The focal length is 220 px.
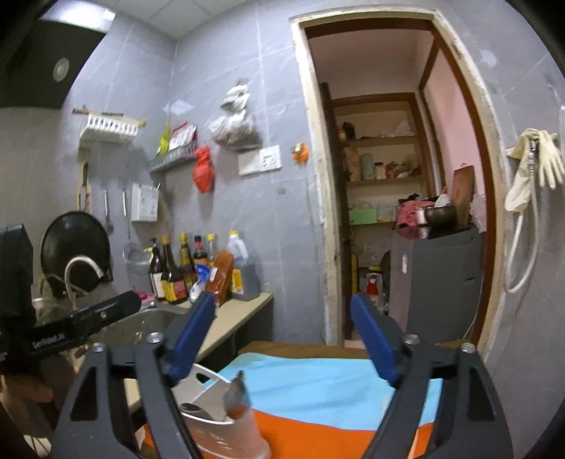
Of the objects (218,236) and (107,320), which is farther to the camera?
(218,236)

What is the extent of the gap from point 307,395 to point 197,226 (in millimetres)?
817

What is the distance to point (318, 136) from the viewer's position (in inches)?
27.33

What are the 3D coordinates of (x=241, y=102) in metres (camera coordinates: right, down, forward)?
(-0.145, -0.493, 0.684)

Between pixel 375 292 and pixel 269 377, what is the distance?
1.44 meters

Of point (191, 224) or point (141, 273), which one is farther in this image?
point (191, 224)

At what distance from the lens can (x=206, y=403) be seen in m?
0.18

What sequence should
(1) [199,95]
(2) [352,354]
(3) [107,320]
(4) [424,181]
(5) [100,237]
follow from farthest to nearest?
(4) [424,181] > (1) [199,95] > (5) [100,237] > (2) [352,354] > (3) [107,320]

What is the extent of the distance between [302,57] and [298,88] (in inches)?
6.78

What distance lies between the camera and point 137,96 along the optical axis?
2.405 feet

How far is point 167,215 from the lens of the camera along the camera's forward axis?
94.5 centimetres

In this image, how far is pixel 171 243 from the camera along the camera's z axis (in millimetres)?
970

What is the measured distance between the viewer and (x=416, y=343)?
0.233 feet

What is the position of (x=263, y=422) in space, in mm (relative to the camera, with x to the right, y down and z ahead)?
(-25, 276, 232)

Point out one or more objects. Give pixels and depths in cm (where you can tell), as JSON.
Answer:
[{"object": "caddy", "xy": [219, 419]}, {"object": "cloth", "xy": [317, 385], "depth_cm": 29.7}]

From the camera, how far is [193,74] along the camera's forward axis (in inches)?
33.15

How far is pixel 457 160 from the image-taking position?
104.6cm

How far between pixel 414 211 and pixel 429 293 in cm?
70.4
